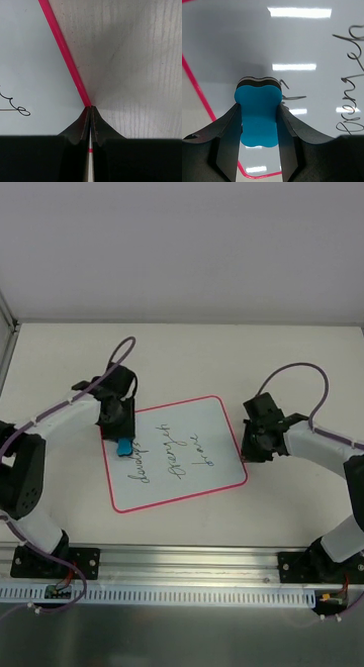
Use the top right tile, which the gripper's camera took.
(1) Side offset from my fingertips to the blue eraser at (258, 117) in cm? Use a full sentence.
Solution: I need to move sideways to line up with the blue eraser at (258, 117), and the move is 0.1 cm left.
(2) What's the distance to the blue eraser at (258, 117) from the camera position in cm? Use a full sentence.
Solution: The z-distance from the camera to the blue eraser at (258, 117) is 14.5 cm.
